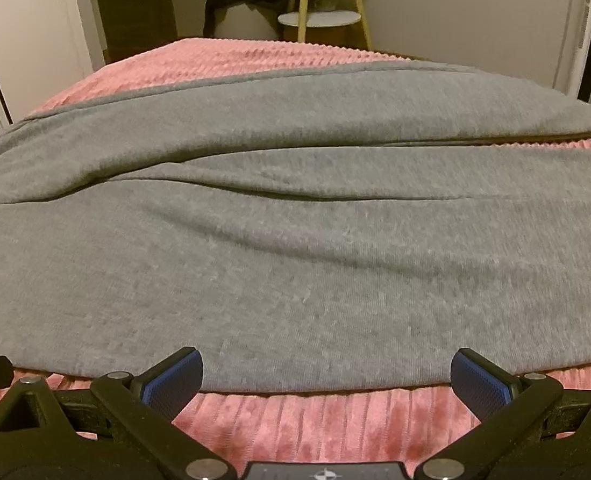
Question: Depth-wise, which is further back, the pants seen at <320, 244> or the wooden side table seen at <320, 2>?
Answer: the wooden side table

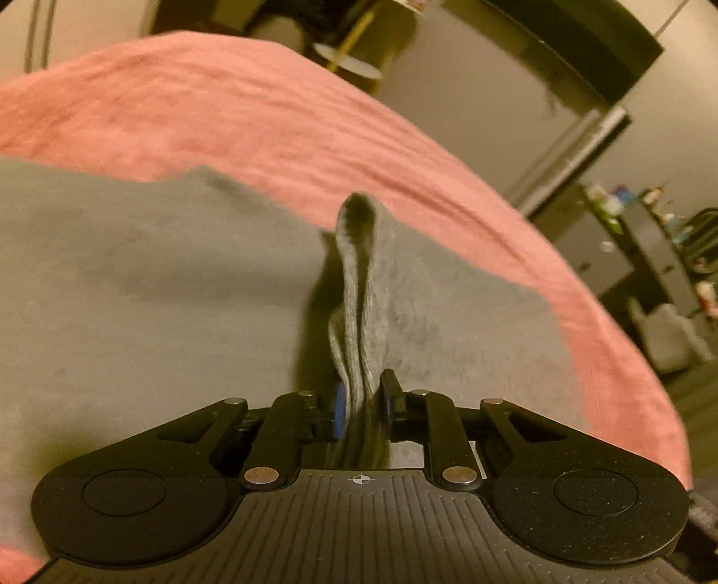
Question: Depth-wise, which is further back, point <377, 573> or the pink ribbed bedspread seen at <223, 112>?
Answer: the pink ribbed bedspread seen at <223, 112>

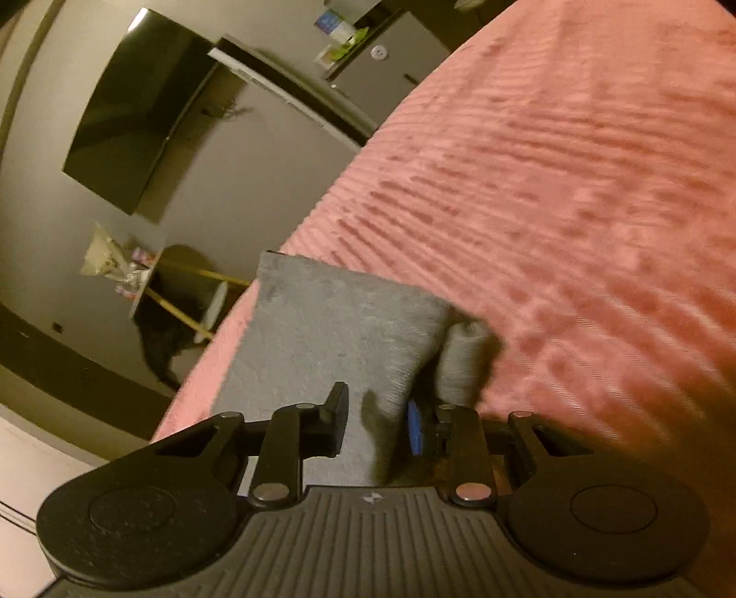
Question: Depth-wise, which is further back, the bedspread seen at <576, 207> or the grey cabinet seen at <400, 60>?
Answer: the grey cabinet

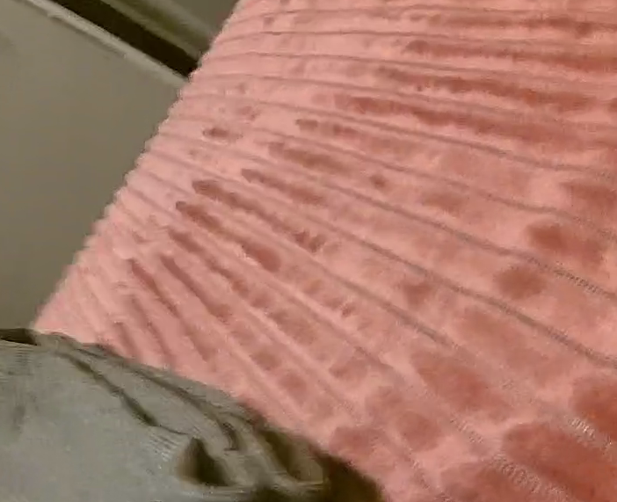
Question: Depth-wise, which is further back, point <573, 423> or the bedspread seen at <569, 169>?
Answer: the bedspread seen at <569, 169>

